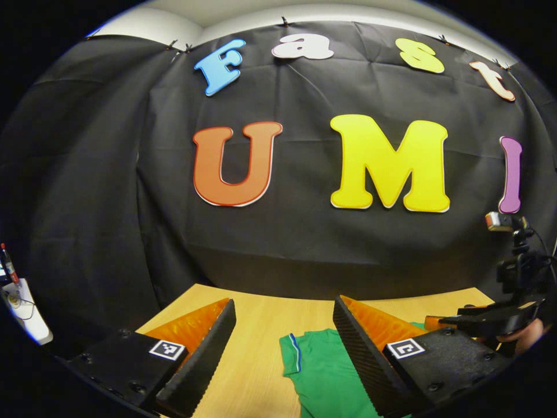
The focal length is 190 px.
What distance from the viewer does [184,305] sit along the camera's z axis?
438 mm

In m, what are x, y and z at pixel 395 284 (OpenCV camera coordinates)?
(0.390, 0.278, 0.476)

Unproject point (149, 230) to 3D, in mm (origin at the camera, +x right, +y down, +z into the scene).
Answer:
(-458, 85, 543)

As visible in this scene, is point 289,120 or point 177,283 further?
point 177,283

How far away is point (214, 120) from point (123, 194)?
41.5 centimetres

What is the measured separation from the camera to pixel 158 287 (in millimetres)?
585

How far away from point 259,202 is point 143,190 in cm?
42.6

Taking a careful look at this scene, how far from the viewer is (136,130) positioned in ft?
1.55

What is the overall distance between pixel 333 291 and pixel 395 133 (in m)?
0.56

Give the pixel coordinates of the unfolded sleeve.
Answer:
[303, 353]

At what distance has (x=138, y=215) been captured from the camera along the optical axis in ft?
1.74

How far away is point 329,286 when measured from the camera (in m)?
0.50

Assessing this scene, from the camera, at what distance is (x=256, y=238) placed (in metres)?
0.50

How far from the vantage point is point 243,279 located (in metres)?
0.54

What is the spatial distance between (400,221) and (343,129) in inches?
12.77

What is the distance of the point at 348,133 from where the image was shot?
0.43 m

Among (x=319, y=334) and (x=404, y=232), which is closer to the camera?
(x=319, y=334)

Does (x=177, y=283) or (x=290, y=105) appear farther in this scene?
(x=177, y=283)
